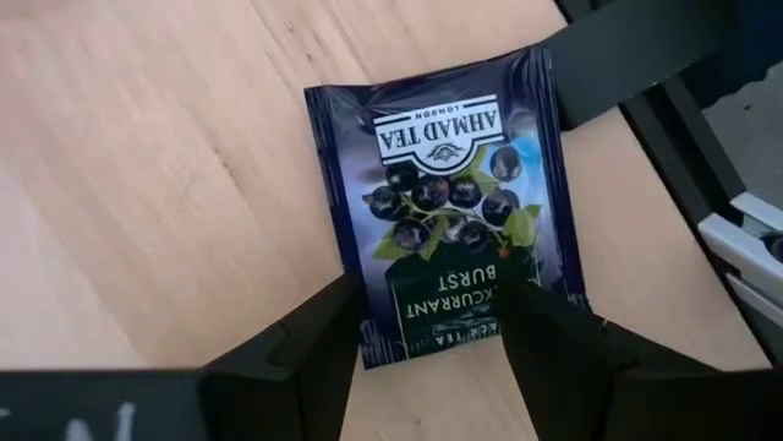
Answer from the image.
**the dark navy tea sachet at pixel (x=447, y=210) how wide
In centimeters, please.**
6.3 cm

**From the camera, how far is the dark navy tea sachet at pixel (x=447, y=210) (centimeters)?**
10.4 cm

